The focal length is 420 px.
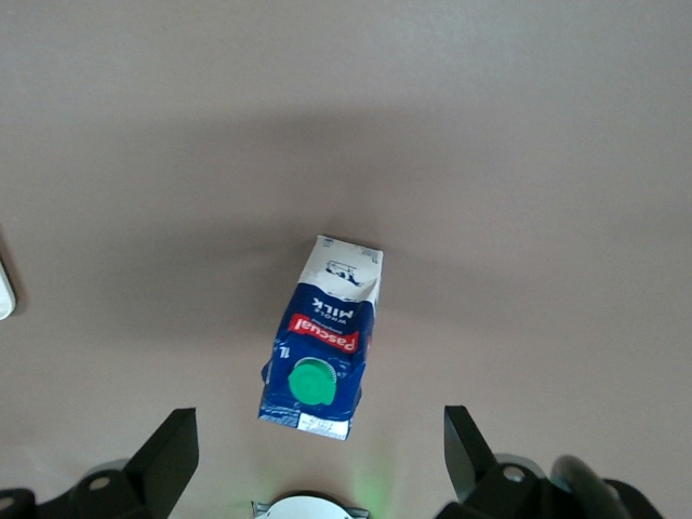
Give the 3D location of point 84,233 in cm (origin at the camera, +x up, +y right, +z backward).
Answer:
(3.4, -31.6, -49.7)

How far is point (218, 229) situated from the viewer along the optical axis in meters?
0.479

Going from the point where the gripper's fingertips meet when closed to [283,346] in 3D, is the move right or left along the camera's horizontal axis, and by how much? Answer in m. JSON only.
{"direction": "left", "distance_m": 0.037}

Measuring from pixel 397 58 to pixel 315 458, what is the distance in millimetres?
543

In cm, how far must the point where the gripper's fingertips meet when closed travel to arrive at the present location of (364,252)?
29.4

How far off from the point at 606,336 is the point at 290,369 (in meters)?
0.393

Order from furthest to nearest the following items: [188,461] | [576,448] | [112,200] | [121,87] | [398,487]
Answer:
[398,487], [576,448], [112,200], [121,87], [188,461]

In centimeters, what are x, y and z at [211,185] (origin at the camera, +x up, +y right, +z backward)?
(8.3, -15.0, -45.8)

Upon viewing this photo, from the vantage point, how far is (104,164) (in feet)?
1.508

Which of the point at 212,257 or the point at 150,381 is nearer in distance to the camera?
the point at 212,257

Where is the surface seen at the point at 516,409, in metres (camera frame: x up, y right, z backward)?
(-0.194, 0.220, -0.545)

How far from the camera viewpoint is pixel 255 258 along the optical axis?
491 millimetres

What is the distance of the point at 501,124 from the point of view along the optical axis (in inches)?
15.98

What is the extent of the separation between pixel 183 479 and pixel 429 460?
0.536 meters

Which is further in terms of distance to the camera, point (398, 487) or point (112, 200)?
point (398, 487)

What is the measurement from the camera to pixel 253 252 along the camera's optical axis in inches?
19.20

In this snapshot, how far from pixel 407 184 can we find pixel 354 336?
187 mm

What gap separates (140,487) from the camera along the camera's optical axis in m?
0.111

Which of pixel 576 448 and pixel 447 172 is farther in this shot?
pixel 576 448

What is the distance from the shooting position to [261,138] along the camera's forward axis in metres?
0.433

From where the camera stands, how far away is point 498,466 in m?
0.108

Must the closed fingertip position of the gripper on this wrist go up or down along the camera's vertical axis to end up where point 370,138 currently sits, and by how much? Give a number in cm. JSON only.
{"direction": "up", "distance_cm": 18.3}

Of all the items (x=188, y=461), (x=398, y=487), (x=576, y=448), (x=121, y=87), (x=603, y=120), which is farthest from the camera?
(x=398, y=487)

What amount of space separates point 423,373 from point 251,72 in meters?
0.401

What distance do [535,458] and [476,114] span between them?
0.473 meters

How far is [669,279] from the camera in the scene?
17.90 inches

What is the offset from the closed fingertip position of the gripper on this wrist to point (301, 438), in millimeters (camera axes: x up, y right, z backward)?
(-197, -58, -439)
